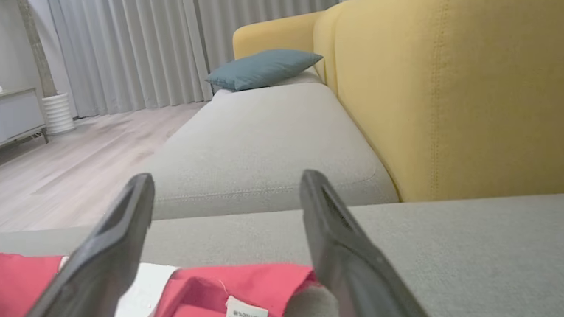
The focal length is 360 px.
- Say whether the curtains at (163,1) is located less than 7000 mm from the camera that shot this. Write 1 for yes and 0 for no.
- 1
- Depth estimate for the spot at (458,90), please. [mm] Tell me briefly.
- The spot at (458,90) lies at roughly 542 mm from the camera.
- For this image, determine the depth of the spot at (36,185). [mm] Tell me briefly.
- The estimated depth of the spot at (36,185) from the camera is 1850 mm.
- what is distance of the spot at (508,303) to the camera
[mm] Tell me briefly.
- In camera coordinates, the spot at (508,303) has a depth of 297 mm.
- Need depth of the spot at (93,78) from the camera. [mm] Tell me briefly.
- In this image, the depth of the spot at (93,78) is roughly 3816 mm.
